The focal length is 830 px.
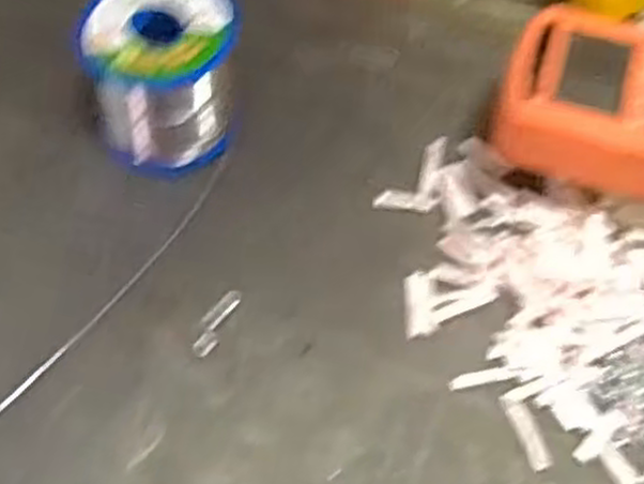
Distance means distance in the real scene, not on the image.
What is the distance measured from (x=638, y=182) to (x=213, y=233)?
0.581 ft

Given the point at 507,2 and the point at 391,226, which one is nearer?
the point at 391,226

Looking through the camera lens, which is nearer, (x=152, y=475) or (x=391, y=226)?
(x=152, y=475)

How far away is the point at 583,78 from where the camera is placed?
0.339 m

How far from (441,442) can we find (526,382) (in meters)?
0.042

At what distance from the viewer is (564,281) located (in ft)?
1.168

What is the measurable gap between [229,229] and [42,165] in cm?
9.9

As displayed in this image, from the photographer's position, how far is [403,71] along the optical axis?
0.421 meters

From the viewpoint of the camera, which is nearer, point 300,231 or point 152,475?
point 152,475

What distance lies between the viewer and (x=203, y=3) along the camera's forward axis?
0.349 metres

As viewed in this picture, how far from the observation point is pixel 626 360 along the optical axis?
34.2 centimetres

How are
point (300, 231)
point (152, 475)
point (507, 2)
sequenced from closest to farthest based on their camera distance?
point (152, 475) < point (300, 231) < point (507, 2)

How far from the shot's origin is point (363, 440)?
0.328m

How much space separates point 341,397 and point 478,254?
87 millimetres

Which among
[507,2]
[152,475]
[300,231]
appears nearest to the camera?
[152,475]

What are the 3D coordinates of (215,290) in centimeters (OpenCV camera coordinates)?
(-4.6, 2.0, 35.3)

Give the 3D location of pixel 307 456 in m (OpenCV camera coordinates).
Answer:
(-0.006, 0.082, 0.324)

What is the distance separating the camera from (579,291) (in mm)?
354

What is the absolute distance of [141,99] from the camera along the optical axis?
1.184 feet

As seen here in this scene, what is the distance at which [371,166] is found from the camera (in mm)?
392

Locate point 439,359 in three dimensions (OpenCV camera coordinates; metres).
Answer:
(0.047, 0.047, 0.344)

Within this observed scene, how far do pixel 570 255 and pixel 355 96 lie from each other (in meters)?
0.129
